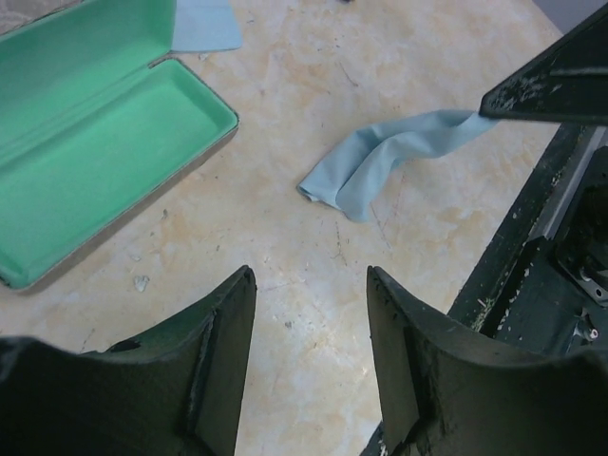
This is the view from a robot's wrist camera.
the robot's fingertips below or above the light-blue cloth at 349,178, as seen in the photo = Below.
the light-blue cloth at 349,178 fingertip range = 14 cm.
